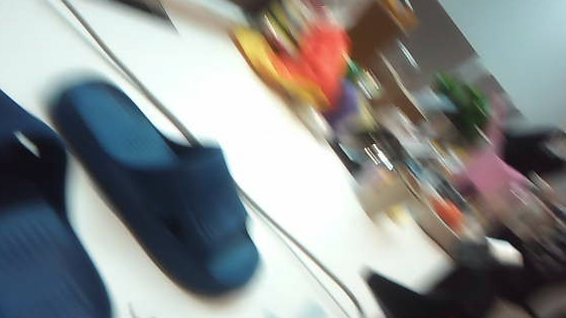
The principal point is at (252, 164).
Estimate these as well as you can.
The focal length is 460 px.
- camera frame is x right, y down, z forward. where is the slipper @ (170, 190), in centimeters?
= (-7.2, 2.3, 40.1)
